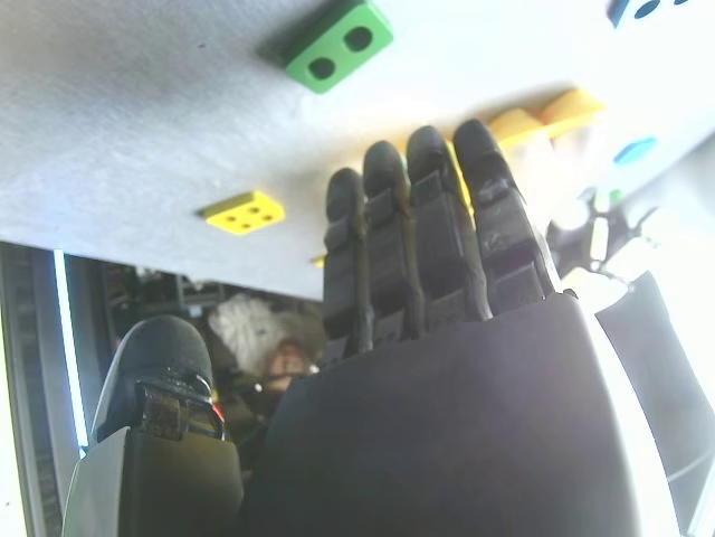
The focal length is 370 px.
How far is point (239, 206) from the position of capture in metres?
0.239

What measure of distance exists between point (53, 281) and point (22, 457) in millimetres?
181

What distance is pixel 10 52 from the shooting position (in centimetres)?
11.3

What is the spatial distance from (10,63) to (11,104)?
0.020 meters

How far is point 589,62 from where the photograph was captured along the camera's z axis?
0.213 m

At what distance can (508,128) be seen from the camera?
22.7 cm

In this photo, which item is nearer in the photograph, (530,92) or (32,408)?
(530,92)

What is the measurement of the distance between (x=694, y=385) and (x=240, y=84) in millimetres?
675

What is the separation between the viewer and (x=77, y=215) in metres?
0.205

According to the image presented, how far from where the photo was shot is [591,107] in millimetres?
222

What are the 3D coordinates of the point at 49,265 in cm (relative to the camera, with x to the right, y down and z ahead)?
(-36.8, -2.2, 40.0)

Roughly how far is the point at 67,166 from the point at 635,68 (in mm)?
325

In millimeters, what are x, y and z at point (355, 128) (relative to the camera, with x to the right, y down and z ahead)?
(-15, -88, 207)

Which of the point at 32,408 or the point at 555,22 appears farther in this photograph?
the point at 32,408

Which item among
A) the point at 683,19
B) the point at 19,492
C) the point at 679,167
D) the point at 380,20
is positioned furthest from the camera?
the point at 679,167

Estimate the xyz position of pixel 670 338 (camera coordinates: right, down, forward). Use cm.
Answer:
(43.5, 7.9, 55.0)

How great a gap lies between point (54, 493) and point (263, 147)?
0.385 meters

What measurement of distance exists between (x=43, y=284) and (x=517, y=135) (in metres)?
0.481

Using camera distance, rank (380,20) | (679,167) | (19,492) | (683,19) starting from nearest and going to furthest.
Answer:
(380,20) < (683,19) < (19,492) < (679,167)

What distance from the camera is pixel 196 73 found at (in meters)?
0.143

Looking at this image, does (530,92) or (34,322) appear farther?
(34,322)

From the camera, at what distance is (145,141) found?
0.553ft

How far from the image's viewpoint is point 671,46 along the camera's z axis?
219 millimetres
